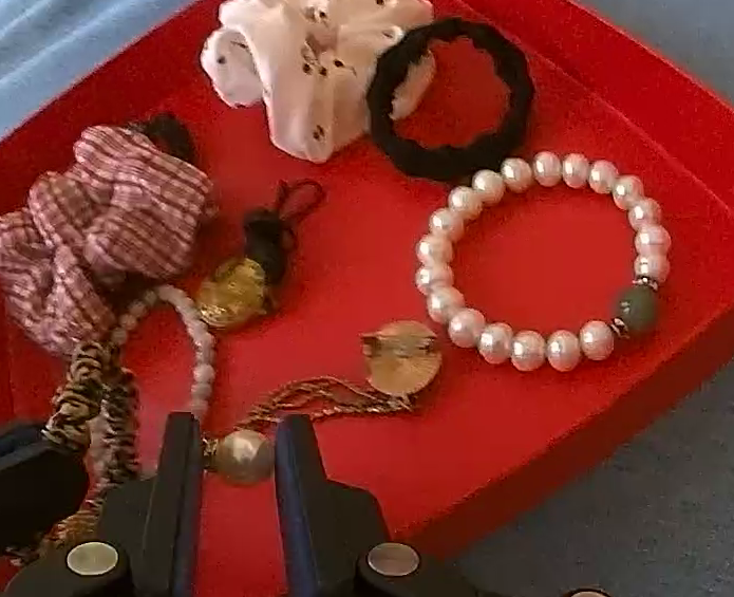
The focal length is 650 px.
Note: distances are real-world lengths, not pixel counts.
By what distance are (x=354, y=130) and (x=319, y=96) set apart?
18mm

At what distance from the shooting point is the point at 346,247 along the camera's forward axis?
0.659 feet

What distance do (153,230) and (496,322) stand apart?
0.374ft

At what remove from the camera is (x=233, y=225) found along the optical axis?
221mm

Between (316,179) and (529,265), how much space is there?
0.083 m

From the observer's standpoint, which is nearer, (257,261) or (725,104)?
(725,104)

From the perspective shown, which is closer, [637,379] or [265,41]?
[637,379]

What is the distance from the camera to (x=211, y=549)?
0.532ft

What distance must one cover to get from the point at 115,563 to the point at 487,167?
6.15 inches

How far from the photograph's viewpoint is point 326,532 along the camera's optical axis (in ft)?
0.292

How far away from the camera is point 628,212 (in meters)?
0.168

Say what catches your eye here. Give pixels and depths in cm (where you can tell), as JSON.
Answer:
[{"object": "pearl earring", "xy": [242, 453], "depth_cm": 11.7}, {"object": "pearl bracelet", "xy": [544, 253]}, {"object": "black-and-cream patterned hair band", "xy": [93, 400]}]

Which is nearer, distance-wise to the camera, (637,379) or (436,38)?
(637,379)

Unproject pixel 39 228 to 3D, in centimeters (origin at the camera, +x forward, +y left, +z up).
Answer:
(21.3, 11.8, 2.5)

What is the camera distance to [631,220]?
0.547ft

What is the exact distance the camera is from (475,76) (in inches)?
8.68

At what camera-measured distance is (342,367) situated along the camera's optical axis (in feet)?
0.588

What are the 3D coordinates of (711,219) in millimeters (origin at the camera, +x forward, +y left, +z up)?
(163, -98, 20)
